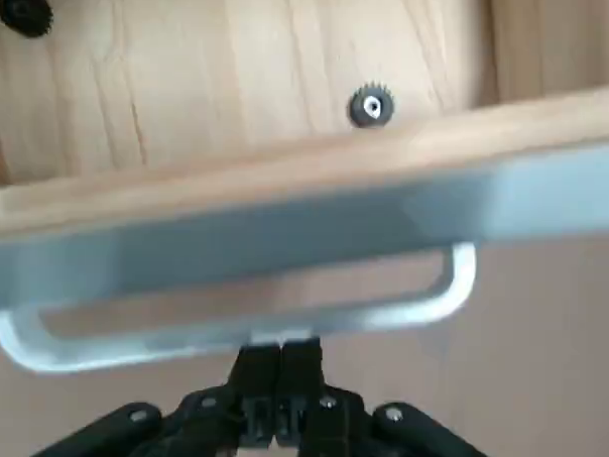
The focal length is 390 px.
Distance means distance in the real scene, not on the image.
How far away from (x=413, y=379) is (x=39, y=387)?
40.6cm

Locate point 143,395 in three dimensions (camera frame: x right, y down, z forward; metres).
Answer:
(-0.175, 0.182, 0.417)

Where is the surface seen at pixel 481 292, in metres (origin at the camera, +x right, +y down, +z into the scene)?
(0.176, 0.063, 0.384)

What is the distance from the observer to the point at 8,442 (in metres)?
0.43

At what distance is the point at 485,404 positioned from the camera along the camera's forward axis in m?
0.40

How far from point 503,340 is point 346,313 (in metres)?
0.33

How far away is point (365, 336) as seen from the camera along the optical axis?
0.40 metres

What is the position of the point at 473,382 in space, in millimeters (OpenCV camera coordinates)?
(174, 159, 396)

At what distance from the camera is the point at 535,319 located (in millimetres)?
384

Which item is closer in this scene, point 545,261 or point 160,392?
point 545,261

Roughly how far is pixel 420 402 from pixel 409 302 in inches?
12.77

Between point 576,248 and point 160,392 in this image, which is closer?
point 576,248

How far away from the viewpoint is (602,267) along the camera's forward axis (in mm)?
375

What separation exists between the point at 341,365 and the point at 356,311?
0.963ft

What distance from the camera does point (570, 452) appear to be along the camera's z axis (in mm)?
399

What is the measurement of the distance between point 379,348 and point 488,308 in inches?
4.56

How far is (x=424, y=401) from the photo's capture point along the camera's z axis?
40.1 cm

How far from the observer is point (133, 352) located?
13.3 cm

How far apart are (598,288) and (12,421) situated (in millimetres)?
637

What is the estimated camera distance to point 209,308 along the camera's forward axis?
0.40 m
